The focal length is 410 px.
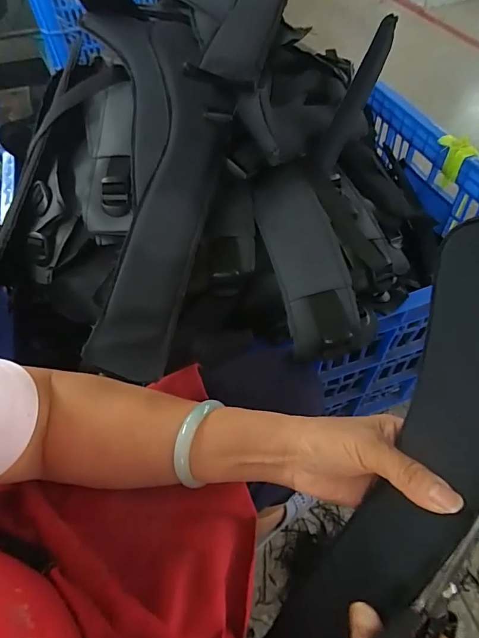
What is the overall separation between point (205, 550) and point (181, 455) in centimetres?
10.8

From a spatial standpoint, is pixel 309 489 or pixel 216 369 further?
pixel 216 369

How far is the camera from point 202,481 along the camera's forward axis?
325 mm

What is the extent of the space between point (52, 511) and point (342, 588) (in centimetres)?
23.2

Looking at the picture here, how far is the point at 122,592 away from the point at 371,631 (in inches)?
7.63

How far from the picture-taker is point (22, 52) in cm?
168.0

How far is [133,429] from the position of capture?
32.4 cm

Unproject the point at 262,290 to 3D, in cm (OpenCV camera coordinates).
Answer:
(2.4, -3.0, 43.2)

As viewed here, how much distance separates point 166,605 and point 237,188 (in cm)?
38.5

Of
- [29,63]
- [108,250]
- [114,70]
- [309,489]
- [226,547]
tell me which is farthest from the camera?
[29,63]

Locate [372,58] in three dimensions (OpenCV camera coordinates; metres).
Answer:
(0.138, -0.270, 0.424)

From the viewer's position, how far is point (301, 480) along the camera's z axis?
303 millimetres

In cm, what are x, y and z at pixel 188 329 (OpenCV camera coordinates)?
(-5.1, 1.0, 40.4)

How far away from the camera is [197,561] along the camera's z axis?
0.359m

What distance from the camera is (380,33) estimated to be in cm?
41.4

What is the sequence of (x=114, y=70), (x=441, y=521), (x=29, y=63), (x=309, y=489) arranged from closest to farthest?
1. (x=441, y=521)
2. (x=309, y=489)
3. (x=114, y=70)
4. (x=29, y=63)

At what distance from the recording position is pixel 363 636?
0.237 metres

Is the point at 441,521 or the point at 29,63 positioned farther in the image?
the point at 29,63

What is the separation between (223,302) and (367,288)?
190 mm

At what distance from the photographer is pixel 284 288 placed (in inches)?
15.67

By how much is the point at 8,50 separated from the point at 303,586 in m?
2.134

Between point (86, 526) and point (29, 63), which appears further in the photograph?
point (29, 63)

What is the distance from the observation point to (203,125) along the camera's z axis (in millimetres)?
414
